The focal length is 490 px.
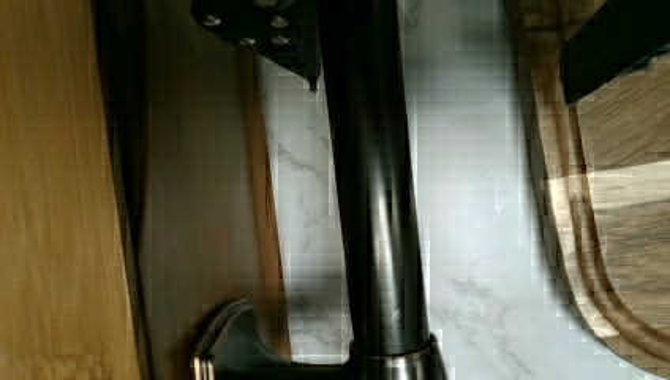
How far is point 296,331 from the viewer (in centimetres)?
21.5

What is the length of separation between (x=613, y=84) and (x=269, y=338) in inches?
6.39

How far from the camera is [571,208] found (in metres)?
0.188

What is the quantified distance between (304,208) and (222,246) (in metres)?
0.069

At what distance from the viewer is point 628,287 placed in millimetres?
189

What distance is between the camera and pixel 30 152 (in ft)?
0.287

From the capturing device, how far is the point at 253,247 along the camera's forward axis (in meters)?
0.180

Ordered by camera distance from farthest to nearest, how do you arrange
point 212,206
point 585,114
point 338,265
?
point 338,265, point 585,114, point 212,206

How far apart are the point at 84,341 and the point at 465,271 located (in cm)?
15.6

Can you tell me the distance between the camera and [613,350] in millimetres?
190

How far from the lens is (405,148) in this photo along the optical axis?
13.0 cm

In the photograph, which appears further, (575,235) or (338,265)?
(338,265)

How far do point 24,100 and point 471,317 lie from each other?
0.594ft

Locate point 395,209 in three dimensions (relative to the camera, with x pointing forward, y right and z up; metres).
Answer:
(0.129, 0.014, -0.007)

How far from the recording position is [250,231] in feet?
0.584

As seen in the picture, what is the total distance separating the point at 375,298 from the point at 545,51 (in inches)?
4.77

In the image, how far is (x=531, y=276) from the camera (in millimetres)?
206

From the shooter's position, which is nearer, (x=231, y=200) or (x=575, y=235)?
(x=231, y=200)

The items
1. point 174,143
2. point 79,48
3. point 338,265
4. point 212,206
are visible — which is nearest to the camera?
point 79,48

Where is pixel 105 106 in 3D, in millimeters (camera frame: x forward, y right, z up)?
(88, -43, 14)

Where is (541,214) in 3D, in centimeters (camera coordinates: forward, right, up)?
(20.1, 8.2, -1.2)

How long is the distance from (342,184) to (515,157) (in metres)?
0.103

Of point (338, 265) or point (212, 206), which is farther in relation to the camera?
point (338, 265)
